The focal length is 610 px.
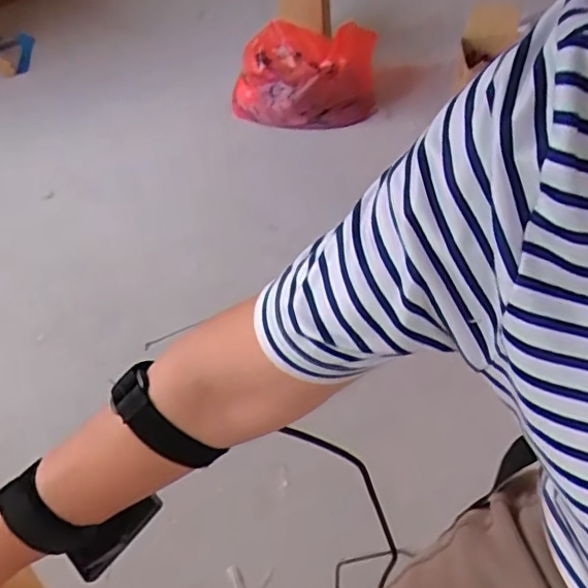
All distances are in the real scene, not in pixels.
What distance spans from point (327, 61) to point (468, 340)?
1372 mm

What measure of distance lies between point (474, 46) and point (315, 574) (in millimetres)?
1154

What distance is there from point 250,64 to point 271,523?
1136mm

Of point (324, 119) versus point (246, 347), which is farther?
point (324, 119)

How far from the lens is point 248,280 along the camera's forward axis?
1.828 metres

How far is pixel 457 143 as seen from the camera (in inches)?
9.29

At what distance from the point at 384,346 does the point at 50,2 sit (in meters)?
2.443

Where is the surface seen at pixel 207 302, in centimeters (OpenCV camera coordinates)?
(-24.8, 2.5, 176.0)

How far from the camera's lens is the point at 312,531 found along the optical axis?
3.239 feet

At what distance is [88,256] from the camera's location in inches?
56.97

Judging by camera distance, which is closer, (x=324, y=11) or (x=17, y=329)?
(x=17, y=329)

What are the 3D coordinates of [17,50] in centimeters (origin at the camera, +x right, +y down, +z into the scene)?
(-97.6, -86.0, 215.5)

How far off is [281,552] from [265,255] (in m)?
1.022

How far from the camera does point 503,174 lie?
21.7 centimetres

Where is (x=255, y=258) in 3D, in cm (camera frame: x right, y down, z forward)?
(-11.5, -10.6, 182.2)

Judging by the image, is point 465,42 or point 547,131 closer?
point 547,131

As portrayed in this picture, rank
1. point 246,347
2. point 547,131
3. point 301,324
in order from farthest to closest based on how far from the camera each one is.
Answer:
1. point 246,347
2. point 301,324
3. point 547,131

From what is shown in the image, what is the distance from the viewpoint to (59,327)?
4.567ft

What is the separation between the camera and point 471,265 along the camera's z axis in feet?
0.799

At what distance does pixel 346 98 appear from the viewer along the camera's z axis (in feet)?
5.234

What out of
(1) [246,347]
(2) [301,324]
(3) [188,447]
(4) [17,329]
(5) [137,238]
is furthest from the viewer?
(5) [137,238]

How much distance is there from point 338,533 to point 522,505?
0.575 m

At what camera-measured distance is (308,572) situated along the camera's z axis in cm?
96.3
